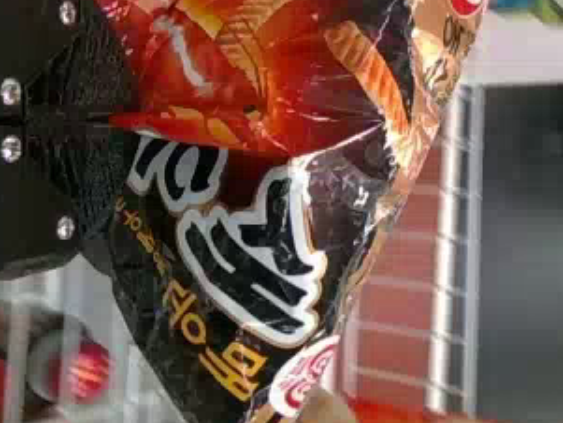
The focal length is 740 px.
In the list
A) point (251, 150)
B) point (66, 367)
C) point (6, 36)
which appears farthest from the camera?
point (66, 367)

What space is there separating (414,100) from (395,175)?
0.77 inches

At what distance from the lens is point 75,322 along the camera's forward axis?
52.4cm

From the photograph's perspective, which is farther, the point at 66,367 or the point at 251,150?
the point at 66,367

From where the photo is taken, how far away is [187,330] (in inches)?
7.55

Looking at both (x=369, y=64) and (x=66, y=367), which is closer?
(x=369, y=64)

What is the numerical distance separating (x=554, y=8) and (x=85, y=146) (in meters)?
0.255

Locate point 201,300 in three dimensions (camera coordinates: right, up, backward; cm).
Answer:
(-1.9, -2.1, -18.7)

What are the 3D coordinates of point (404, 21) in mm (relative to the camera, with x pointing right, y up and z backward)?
(31, 47, -179)

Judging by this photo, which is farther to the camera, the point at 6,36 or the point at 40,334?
the point at 40,334

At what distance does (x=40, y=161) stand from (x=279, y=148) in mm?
50

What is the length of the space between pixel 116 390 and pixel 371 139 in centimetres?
40.8

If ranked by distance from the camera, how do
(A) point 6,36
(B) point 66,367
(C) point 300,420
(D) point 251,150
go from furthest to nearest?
(B) point 66,367, (C) point 300,420, (D) point 251,150, (A) point 6,36

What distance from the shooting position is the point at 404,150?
181mm

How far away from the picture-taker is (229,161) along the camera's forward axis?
0.176m

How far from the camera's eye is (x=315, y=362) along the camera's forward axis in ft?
0.636

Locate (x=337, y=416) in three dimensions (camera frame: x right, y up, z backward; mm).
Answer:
(30, -105, -397)

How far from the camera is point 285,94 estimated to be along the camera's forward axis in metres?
0.176

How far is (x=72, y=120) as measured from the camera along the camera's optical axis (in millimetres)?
161

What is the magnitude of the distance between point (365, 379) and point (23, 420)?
0.212m

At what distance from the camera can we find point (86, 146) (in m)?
0.166

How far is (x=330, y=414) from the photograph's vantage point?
399 millimetres

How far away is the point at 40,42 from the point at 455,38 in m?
0.104
